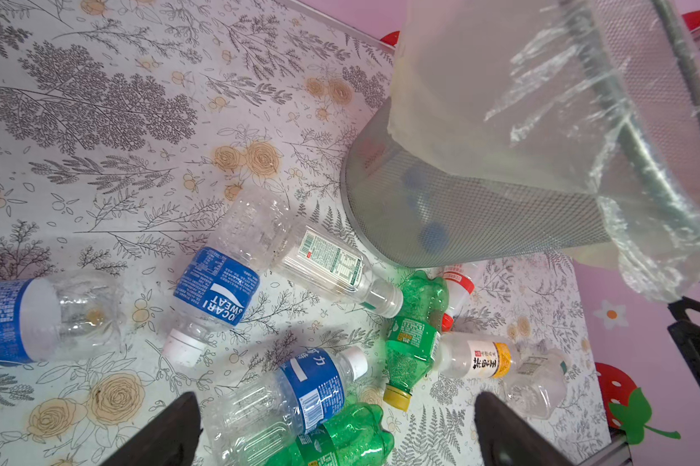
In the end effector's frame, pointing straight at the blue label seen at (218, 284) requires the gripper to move down.
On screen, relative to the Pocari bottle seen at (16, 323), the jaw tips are lower.
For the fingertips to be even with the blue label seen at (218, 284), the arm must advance 14.0 cm.
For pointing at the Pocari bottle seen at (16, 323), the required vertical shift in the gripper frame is down.
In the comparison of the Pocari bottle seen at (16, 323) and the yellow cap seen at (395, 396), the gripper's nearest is the Pocari bottle.
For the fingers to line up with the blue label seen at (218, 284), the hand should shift 10.1 cm left.
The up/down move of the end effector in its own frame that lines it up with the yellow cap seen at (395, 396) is 20.6 cm down.
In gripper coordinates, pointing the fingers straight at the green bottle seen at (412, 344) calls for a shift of 8.8 cm right and 16.0 cm down.
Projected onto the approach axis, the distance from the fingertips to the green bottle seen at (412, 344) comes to 18.9 cm.
